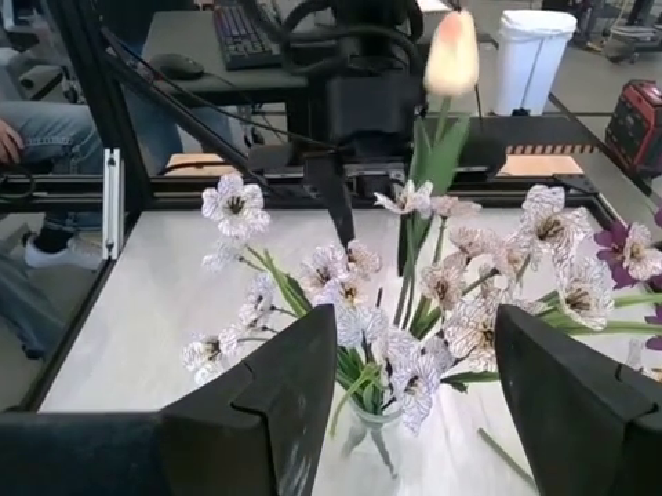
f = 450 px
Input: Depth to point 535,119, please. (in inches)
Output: 121.3 inches
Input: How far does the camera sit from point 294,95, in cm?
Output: 104.0 centimeters
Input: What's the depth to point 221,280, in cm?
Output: 60.9 centimeters
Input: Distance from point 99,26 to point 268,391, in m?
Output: 0.626 meters
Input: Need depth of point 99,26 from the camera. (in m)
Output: 0.554 meters
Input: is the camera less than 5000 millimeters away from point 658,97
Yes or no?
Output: Yes
